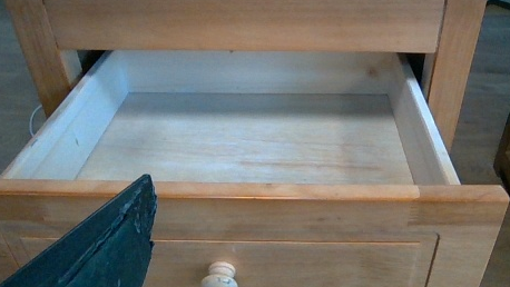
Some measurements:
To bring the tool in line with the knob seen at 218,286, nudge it left.
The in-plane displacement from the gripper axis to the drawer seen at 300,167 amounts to 0.1 cm to the left and 22.5 cm down.
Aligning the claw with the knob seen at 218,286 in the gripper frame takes 5.7 cm to the left and 18.9 cm down.
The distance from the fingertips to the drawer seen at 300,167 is 35.3 cm.
